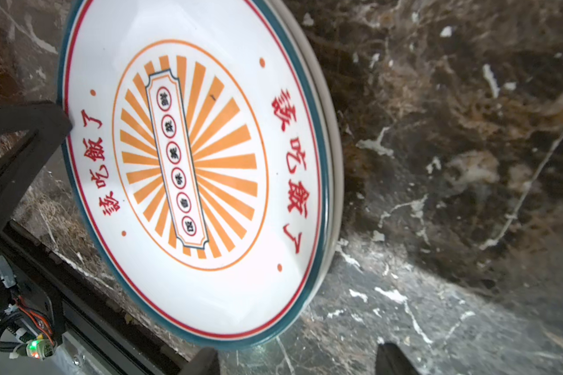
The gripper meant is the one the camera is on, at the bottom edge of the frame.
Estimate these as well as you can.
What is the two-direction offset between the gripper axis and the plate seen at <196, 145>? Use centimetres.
4.9 cm to the left; 4.0 cm up
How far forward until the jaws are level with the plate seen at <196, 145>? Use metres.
0.080 m
